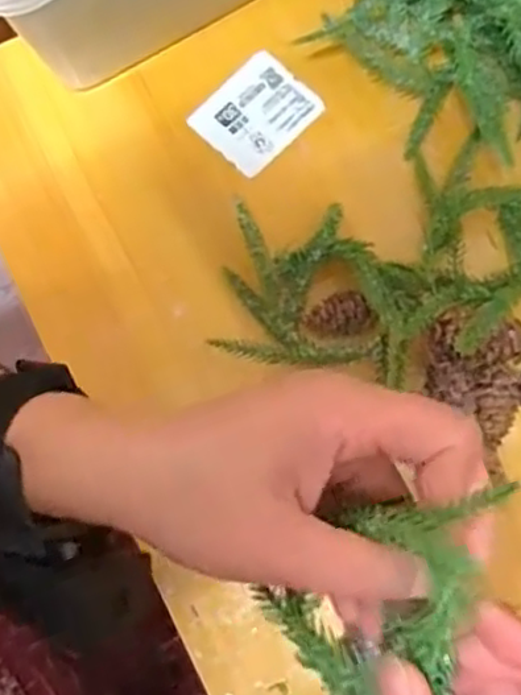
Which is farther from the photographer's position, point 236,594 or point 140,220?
point 140,220

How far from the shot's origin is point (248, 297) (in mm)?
404

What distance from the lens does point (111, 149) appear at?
0.43 meters

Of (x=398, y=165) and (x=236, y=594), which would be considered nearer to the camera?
(x=236, y=594)

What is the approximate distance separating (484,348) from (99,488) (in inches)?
7.99

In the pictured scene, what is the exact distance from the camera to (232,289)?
40.7cm

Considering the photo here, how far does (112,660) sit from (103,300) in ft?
0.70

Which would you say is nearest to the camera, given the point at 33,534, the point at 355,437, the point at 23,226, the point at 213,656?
the point at 355,437

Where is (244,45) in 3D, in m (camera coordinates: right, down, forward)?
(-0.009, -0.165, 0.449)

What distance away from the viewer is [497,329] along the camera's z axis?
0.37 meters

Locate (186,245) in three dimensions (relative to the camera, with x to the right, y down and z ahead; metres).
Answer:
(-0.038, -0.052, 0.418)

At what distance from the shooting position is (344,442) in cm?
22.7

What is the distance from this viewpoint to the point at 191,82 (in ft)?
1.46

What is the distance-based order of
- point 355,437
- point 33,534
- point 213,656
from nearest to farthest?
point 355,437 → point 33,534 → point 213,656

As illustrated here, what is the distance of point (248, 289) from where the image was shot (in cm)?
40.5

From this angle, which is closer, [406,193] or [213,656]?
[213,656]

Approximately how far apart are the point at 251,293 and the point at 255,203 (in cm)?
5.0

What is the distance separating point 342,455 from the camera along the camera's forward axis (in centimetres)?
23.0

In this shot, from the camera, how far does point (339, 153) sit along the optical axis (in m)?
0.43

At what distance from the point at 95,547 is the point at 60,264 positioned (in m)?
0.18

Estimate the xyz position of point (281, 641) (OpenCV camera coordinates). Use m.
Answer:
(0.010, 0.139, 0.371)

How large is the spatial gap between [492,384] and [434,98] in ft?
0.52

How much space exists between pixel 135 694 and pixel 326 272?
10.26 inches
